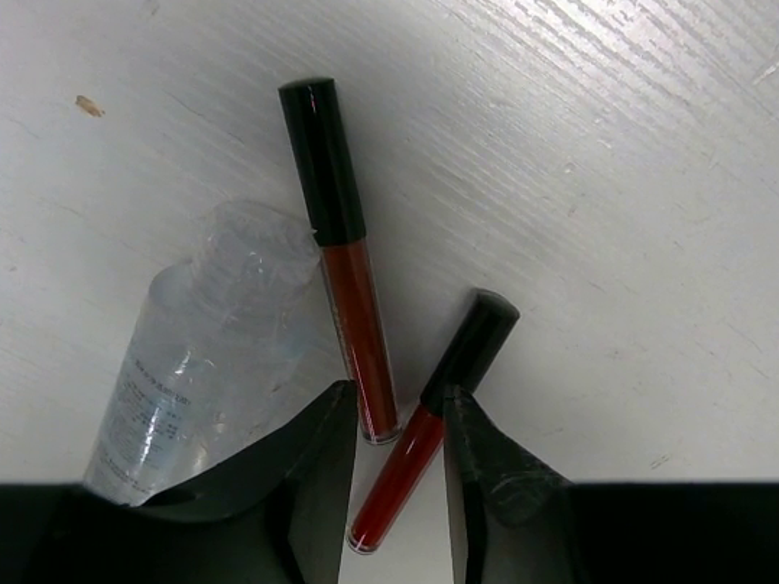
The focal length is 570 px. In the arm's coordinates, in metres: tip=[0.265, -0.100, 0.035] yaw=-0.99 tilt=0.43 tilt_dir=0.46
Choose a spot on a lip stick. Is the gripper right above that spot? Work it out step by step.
Lip stick: at (308, 101)
Spot straight below the gripper: (397, 351)
Gap right in the image ≈ -0.018 m
Gap up in the image ≈ 0.071 m
Image right, in the arm's axes = (cos(yaw), sin(yaw)) = (cos(-0.99), sin(-0.99)) = (0.549, -0.836)
Image up, in the arm's axes = (-sin(yaw), cos(yaw)) = (0.836, 0.549)
Move = gap right · image right + gap up · image up = -0.018 · (0.549, -0.836) + 0.071 · (0.836, 0.549) = (0.049, 0.054) m
Target = tip + move = (0.265, -0.100) + (0.049, 0.054) = (0.314, -0.046) m
Length of the move = √(0.049² + 0.054²) = 0.073 m
Lined up (within 0.02 m)? 0.073 ≥ 0.02, so no
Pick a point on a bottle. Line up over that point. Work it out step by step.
Bottle: at (216, 347)
Spot straight below the gripper: (397, 351)
Gap right in the image ≈ -0.041 m
Gap up in the image ≈ 0.021 m
Image right, in the arm's axes = (cos(yaw), sin(yaw)) = (cos(-0.99), sin(-0.99)) = (0.549, -0.836)
Image up, in the arm's axes = (-sin(yaw), cos(yaw)) = (0.836, 0.549)
Move = gap right · image right + gap up · image up = -0.041 · (0.549, -0.836) + 0.021 · (0.836, 0.549) = (-0.005, 0.046) m
Target = tip + move = (0.265, -0.100) + (-0.005, 0.046) = (0.260, -0.054) m
Length of the move = √((-0.005)² + 0.046²) = 0.046 m
Lined up before moving (within 0.02 m)? 0.046 ≥ 0.02, so no
